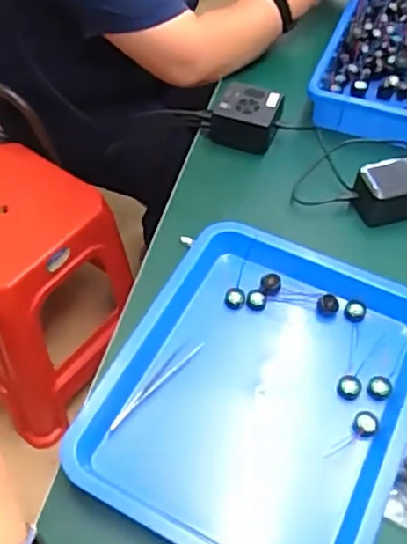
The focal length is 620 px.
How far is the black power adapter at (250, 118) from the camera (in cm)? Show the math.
Edge pixels: (211, 109), (277, 128)
Real size ~ 9.0 cm
Apparent size = sqrt((277 - 211)**2 + (128 - 109)**2) = 69 px
Distance = focal length * real size / apparent size = 620 * 9.0 / 69 = 80.9 cm
